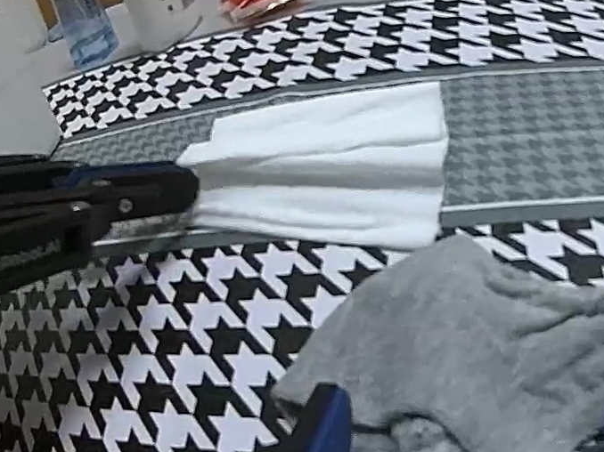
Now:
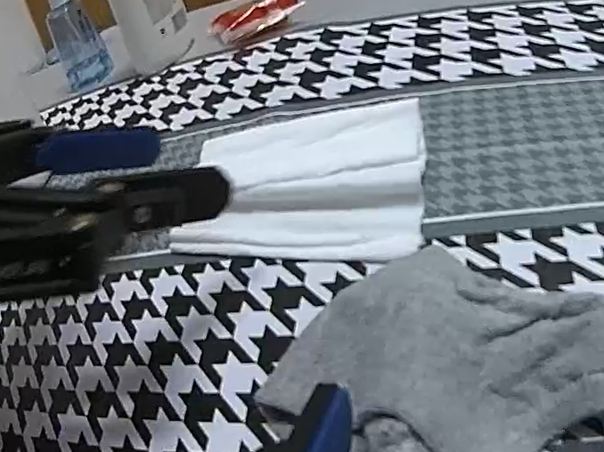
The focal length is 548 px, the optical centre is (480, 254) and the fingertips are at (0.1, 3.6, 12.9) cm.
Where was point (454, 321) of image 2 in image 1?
[486, 315]
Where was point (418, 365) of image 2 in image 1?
[450, 360]
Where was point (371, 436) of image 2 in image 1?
[401, 437]
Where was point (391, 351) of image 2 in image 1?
[422, 345]
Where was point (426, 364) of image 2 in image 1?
[459, 360]
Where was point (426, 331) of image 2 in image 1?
[457, 324]
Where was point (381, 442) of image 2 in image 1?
[414, 444]
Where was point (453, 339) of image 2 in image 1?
[485, 334]
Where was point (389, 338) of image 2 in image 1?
[419, 331]
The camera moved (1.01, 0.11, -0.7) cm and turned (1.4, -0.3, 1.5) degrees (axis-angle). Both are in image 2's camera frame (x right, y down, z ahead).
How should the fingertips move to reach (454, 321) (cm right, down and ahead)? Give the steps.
Same point in image 1: (486, 315)
Lens distortion: small
Without the rotation = (486, 315) rotated by (-1.4, 0.3, -1.5) degrees = (491, 328)
Parallax in x = 491 - 454 = 37 px
Pixels from centre = 491 - 480 = 11 px
Depth = (focal length * move right - pixels from centre * move ahead) / parallax = (548 * 1.01 - 11 * (-0.7)) / 37 = (553.48 - (-7.7)) / 37 = 561.18 / 37 = 15.2 cm
Right of the camera = (x - centre x) * depth / focal length = (454 - 480) * 15.2 / 548 = -0.7 cm
Down from the camera = (y - centre y) * depth / focal length = (321 - 254) * 15.2 / 548 = 1.9 cm
From the fingertips = (right, down, depth) - fingertips = (-0.7, 1.9, 15.2) - (0.1, 3.6, 12.9) = (-0.8, -1.7, 2.3) cm
Between the fingers? no
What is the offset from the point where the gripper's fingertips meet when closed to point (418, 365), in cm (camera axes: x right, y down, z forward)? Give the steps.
Same point in image 1: (450, 360)
Lens distortion: small
Without the rotation = (450, 360) rotated by (-1.4, 0.3, -1.5) degrees = (456, 375)
Parallax in x = 456 - 418 = 38 px
Pixels from centre = 456 - 480 = -24 px
Depth = (focal length * move right - pixels from centre * move ahead) / parallax = (548 * 1.01 - (-24) * (-0.7)) / 38 = (553.48 - 16.8) / 38 = 536.68 / 38 = 14.1 cm
Right of the camera = (x - centre x) * depth / focal length = (418 - 480) * 14.1 / 548 = -1.6 cm
Down from the camera = (y - centre y) * depth / focal length = (365 - 254) * 14.1 / 548 = 2.9 cm
From the fingertips = (right, down, depth) - fingertips = (-1.6, 2.9, 14.1) - (0.1, 3.6, 12.9) = (-1.7, -0.7, 1.2) cm
Between the fingers? maybe
